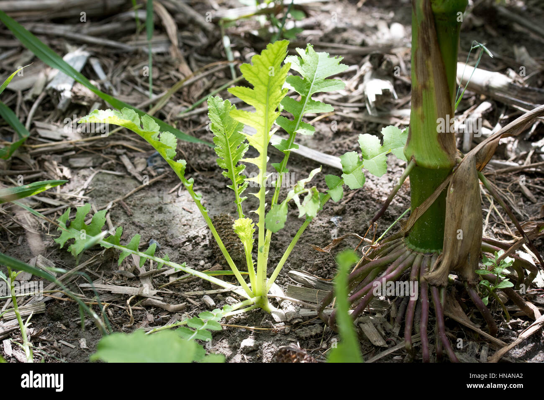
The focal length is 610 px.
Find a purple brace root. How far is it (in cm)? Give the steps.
Location: (411, 305)
Endpoints: (407, 351), (418, 254)
Span in the image = sqrt((418 - 407)**2 + (351 - 254)**2) = 98 px
Real span ~ 6.1 cm
Depth = focal length * real span / span in the image = 610 * 6.1 / 98 = 38.0 cm
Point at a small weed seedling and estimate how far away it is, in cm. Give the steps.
Location: (232, 168)
Endpoints: (121, 260), (346, 67)
Span in the image = sqrt((346 - 121)**2 + (260 - 67)**2) = 296 px
Real span ~ 20.0 cm
Depth = focal length * real span / span in the image = 610 * 20.0 / 296 = 41.2 cm
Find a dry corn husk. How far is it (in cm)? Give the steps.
Location: (460, 226)
Endpoints: (444, 285), (471, 155)
Span in the image = sqrt((471 - 444)**2 + (285 - 155)**2) = 133 px
Real span ~ 8.3 cm
Depth = focal length * real span / span in the image = 610 * 8.3 / 133 = 38.1 cm
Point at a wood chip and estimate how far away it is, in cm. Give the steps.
Location: (123, 290)
Endpoints: (79, 284), (161, 298)
Span in the image = sqrt((161 - 79)**2 + (298 - 284)**2) = 83 px
Real span ~ 5.9 cm
Depth = focal length * real span / span in the image = 610 * 5.9 / 83 = 43.4 cm
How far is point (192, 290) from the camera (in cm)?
44.2
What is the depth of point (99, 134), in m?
0.575
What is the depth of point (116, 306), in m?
0.428
